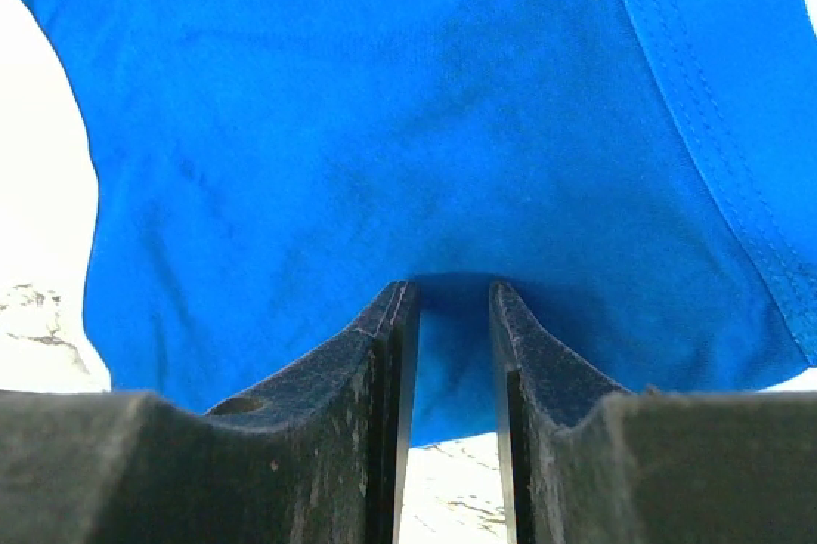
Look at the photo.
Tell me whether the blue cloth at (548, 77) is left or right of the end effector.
Right, I think.
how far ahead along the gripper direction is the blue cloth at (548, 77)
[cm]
The blue cloth at (548, 77) is 2.5 centimeters ahead.
